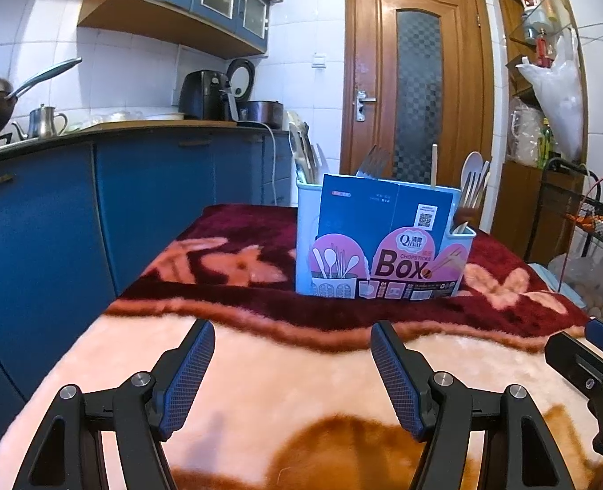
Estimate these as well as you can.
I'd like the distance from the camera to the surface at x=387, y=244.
approximately 23.5cm
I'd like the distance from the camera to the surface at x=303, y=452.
approximately 11.5cm
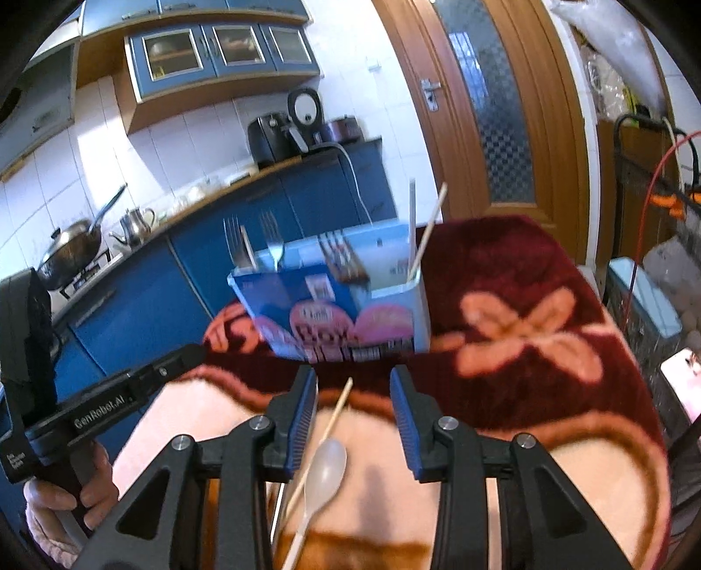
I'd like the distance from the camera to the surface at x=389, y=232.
approximately 24.7cm
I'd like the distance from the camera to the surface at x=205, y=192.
approximately 92.1cm
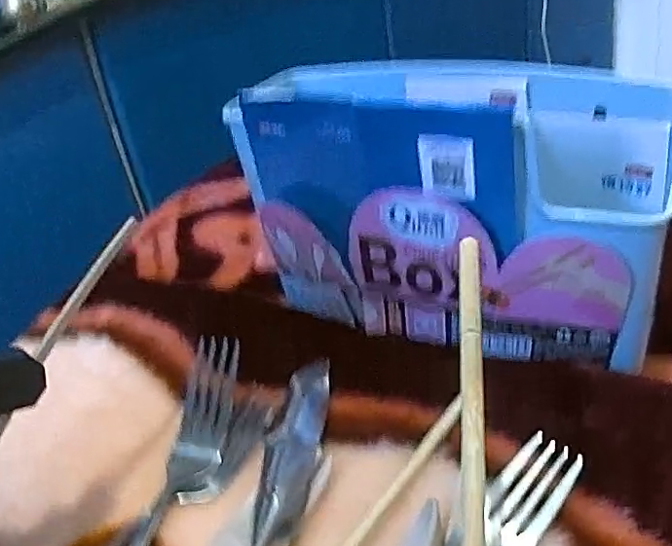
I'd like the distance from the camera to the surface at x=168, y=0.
approximately 71.4cm
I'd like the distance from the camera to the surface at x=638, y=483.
approximately 17.7cm
